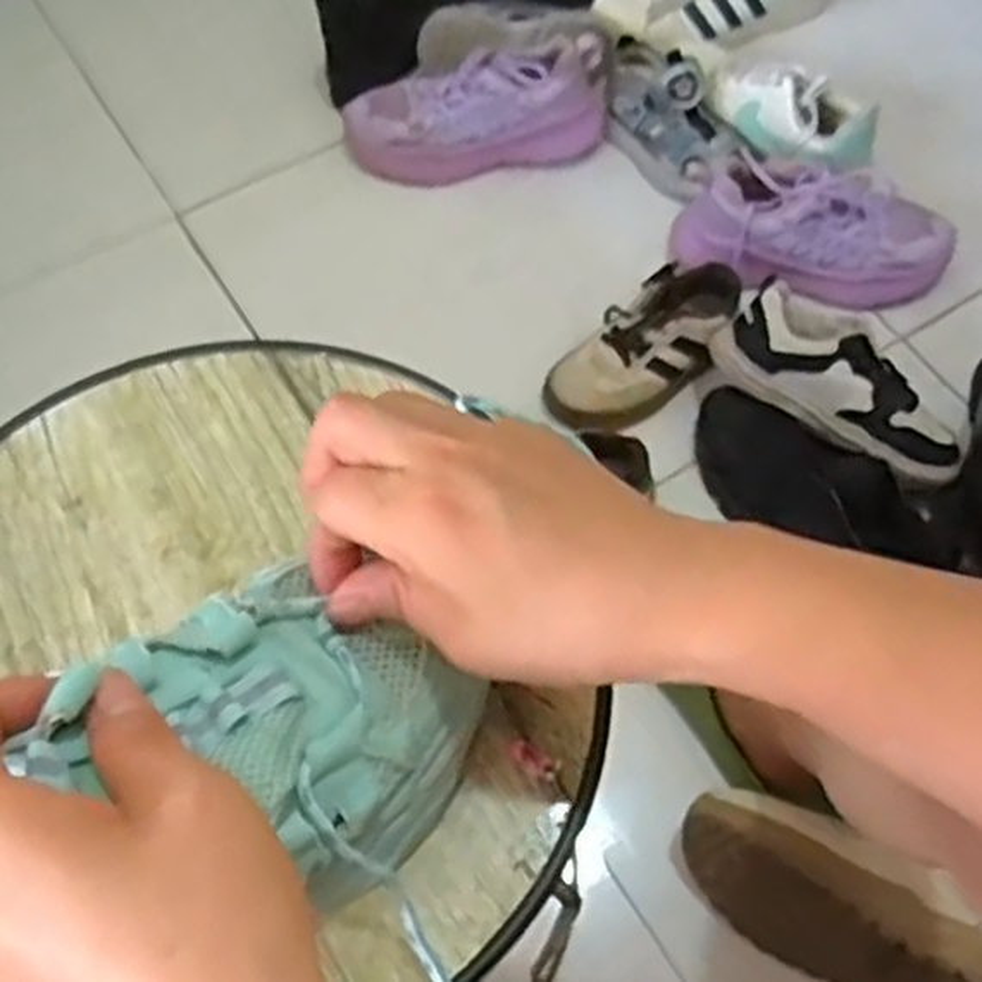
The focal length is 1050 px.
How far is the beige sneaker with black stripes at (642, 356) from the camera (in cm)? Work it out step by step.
Edge pixels: (556, 419), (736, 273)
Actual size across the line of sight ≈ 20.4 cm
Apparent size = √((736 − 556)² + (419 − 273)²) = 232 px
Depth = focal length × actual size ÷ apparent size = 1050 × 20.4 ÷ 232 = 92.3 cm
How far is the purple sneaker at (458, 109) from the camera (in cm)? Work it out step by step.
Edge pixels: (345, 138), (606, 90)
Actual size across the line of sight ≈ 25.8 cm
Apparent size = √((606 − 345)² + (138 − 90)²) = 265 px
Depth = focal length × actual size ÷ apparent size = 1050 × 25.8 ÷ 265 = 102.2 cm
